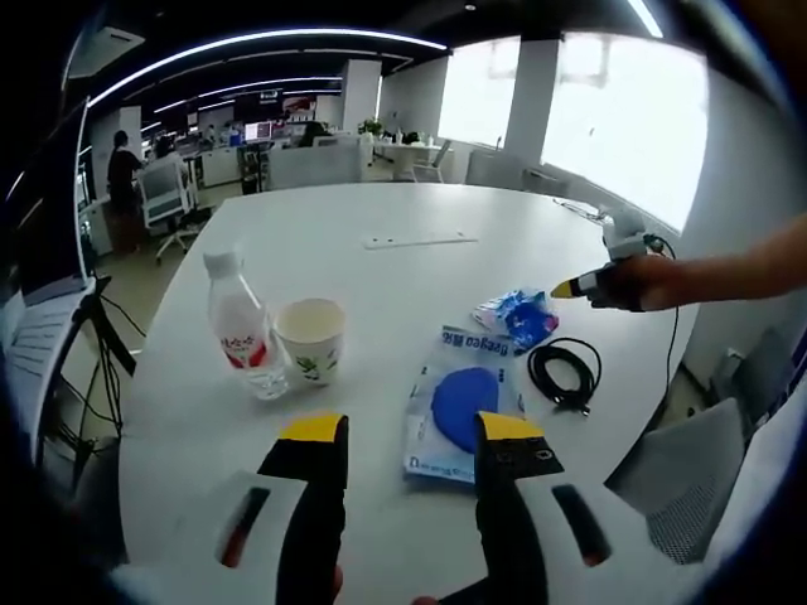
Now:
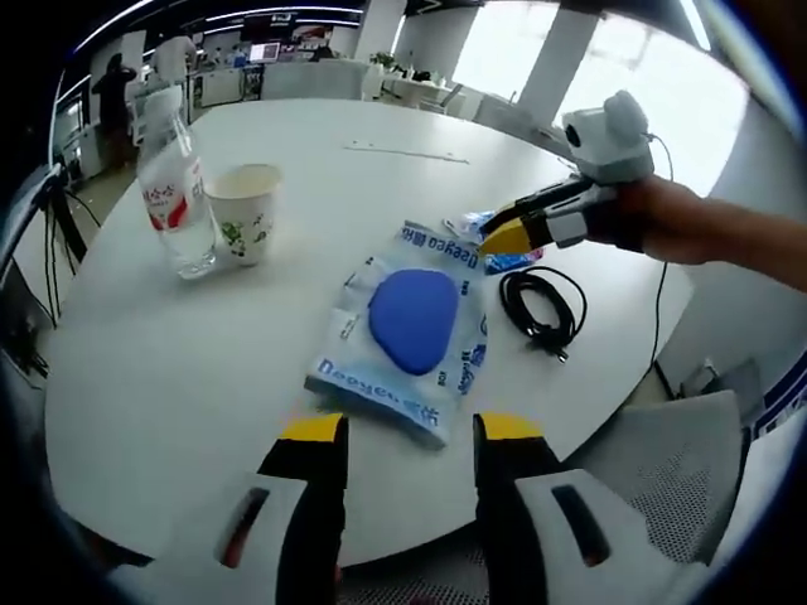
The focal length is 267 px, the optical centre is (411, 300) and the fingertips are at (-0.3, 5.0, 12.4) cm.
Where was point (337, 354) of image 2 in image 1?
[419, 451]
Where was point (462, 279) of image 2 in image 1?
[497, 367]
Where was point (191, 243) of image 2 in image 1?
[264, 371]
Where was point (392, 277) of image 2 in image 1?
[445, 381]
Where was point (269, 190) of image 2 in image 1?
[339, 331]
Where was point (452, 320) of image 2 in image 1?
[495, 405]
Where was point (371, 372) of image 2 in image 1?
[447, 459]
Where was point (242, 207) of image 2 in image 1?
[319, 347]
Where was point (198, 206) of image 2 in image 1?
[273, 345]
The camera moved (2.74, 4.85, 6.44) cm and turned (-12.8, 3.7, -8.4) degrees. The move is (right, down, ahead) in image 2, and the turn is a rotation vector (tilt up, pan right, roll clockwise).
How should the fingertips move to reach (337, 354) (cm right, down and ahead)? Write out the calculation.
In image 1: (419, 451)
Lens distortion: large, but it has little effect on this depth
Without the rotation = (419, 451) rotated by (12.8, -3.7, 8.4) degrees = (386, 379)
Disparity in x = 386 − 337 = 49 px
Pixels from centre = 386 − 411 = -25 px
Depth = (focal length × move right − pixels from centre × move ahead) / disparity = (267 × 2.74 − (-25) × 6.44) / 49 = (731.58 − (-161)) / 49 = 892.58 / 49 = 18.2 cm
Right of the camera ≈ -5.3 cm
Down from the camera ≈ 3.9 cm
From the fingertips = (right, down, depth) − fingertips = (-5.3, 3.9, 18.2) − (-0.3, 5.0, 12.4) = (-5.0, -1.1, 5.8) cm
Between the fingers? no
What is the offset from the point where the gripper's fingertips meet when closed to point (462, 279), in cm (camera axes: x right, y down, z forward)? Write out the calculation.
In image 1: (497, 367)
Lens distortion: too large to triangulate
Estimated depth ≈ 26.9 cm
Right of the camera = (x − centre x) × depth / focal length = (462 − 411) × 26.9 / 267 = 5.1 cm
Down from the camera = (y − centre y) × depth / focal length = (279 − 300) × 26.9 / 267 = -2.1 cm
From the fingertips = (right, down, depth) − fingertips = (5.1, -2.1, 26.9) − (-0.3, 5.0, 12.4) = (5.4, -7.1, 14.5) cm
Between the fingers? no
